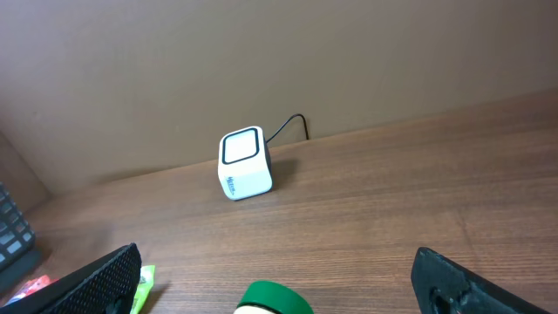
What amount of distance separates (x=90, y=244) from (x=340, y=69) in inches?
23.31

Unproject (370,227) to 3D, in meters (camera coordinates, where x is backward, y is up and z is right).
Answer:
(-0.350, -0.088, 0.117)

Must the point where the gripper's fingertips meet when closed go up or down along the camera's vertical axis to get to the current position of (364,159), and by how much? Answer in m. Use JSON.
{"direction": "up", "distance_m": 0.030}

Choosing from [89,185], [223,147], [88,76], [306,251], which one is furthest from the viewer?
[89,185]

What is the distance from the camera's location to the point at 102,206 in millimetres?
696

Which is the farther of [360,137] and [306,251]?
[360,137]

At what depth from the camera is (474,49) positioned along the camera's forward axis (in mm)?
487

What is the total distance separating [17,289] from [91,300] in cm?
61.4

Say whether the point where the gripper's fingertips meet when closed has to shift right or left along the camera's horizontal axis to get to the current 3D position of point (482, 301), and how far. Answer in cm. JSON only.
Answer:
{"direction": "right", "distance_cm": 4.7}

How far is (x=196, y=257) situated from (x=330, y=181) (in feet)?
0.776

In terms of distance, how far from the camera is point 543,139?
0.388m

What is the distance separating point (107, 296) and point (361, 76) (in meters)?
0.553

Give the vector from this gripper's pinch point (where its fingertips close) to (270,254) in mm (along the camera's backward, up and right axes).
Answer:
(-271, -92, -7)

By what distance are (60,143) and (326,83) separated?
2.581 feet

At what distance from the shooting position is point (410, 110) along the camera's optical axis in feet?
1.845

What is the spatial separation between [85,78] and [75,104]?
92 mm

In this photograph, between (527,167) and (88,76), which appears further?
(88,76)

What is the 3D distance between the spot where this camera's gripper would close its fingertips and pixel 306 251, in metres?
0.270

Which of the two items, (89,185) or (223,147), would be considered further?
(89,185)

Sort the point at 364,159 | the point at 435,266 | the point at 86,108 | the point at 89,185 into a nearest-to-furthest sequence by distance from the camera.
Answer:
1. the point at 435,266
2. the point at 364,159
3. the point at 86,108
4. the point at 89,185

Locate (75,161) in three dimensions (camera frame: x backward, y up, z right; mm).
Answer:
(-849, -16, -609)

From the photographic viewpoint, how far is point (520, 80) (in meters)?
0.496

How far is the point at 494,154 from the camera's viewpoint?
1.288 feet

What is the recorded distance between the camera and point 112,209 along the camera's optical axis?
65.4cm

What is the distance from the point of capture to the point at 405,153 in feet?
1.532

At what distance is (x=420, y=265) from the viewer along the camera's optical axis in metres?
0.090

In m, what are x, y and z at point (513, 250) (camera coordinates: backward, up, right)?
(-0.265, -0.089, 0.225)
